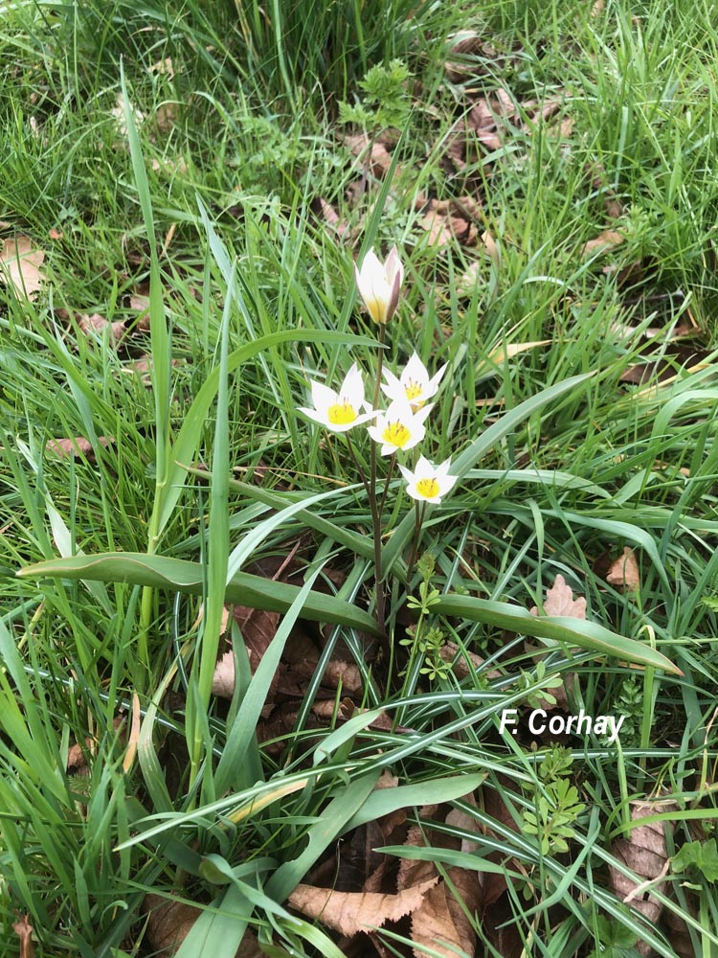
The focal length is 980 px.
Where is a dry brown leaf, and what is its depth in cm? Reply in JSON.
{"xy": [356, 906], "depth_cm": 44.2}
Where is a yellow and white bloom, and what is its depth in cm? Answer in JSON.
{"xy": [380, 284], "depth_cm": 44.1}
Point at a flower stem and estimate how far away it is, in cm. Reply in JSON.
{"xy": [377, 507], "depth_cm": 51.7}
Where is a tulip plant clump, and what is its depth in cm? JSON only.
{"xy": [389, 419], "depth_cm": 44.8}
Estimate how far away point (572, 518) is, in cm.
55.9
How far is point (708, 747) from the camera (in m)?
0.501
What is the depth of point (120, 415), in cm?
59.4
